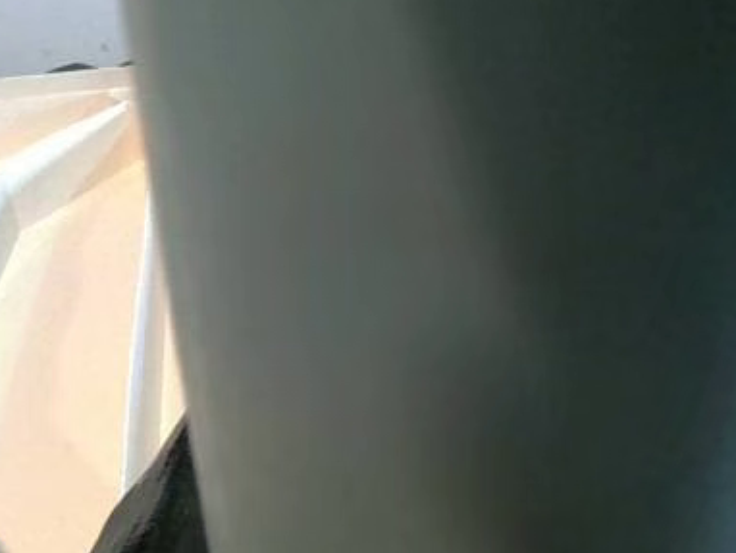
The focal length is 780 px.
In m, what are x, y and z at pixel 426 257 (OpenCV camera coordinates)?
(0.003, -0.001, 0.044)

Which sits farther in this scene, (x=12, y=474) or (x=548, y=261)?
(x=12, y=474)

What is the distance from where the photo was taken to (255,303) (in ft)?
0.176

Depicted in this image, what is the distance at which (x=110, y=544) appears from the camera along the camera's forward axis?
0.243 feet

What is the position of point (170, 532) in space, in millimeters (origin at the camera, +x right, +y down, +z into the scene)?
(-17, 22, 67)

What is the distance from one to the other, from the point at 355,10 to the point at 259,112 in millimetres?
10

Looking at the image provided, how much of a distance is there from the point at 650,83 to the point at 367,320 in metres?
0.021

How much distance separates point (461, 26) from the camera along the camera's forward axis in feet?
0.134

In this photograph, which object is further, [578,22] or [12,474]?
[12,474]

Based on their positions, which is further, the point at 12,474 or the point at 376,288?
the point at 12,474

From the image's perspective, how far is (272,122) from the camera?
50 millimetres

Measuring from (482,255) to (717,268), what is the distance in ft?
0.042

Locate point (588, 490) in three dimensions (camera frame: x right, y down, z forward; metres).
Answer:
(0.013, 0.013, 0.045)

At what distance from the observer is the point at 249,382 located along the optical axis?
2.18 inches

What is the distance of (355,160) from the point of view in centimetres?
4.6

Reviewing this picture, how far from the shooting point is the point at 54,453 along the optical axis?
21.6cm

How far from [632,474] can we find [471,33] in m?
0.027

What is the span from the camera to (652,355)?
0.141 feet

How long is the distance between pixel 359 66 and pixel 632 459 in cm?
2.8

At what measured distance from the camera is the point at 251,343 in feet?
0.178

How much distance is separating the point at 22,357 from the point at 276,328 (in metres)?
0.237
